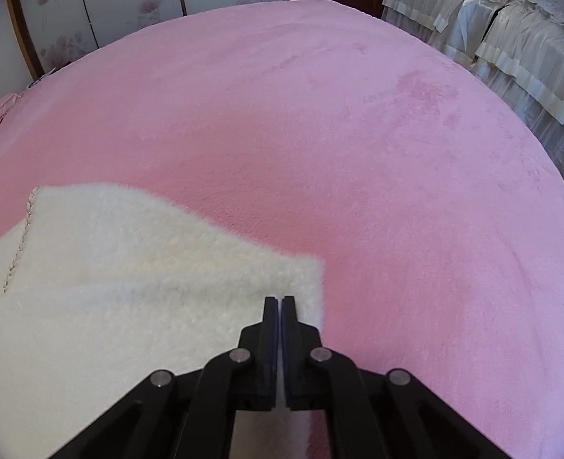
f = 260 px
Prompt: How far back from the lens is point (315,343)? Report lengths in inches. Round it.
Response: 3 in

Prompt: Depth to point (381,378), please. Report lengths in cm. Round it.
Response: 7 cm

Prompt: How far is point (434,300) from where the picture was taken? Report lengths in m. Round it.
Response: 0.12 m

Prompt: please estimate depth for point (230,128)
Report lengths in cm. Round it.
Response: 21 cm

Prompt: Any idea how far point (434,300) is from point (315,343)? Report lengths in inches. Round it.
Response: 3 in

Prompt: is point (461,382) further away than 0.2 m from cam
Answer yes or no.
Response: No

